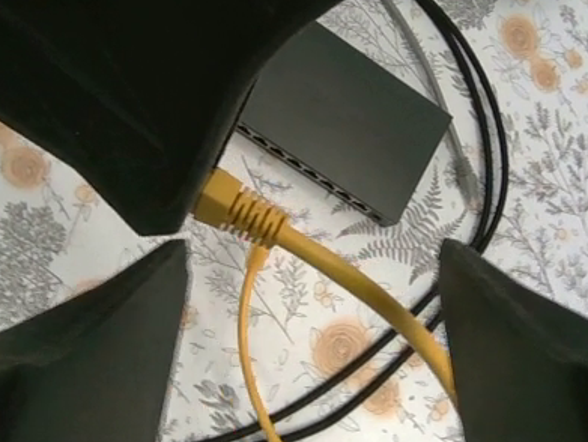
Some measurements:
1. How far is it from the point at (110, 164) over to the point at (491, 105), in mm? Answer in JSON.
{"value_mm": 410}
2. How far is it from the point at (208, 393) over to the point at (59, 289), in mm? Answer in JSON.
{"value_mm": 119}
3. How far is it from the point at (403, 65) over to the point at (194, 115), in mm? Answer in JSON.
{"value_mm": 394}
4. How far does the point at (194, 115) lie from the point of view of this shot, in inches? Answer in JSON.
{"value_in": 4.3}
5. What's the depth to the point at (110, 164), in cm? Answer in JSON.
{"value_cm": 12.8}
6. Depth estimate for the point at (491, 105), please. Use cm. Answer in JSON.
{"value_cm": 47.5}
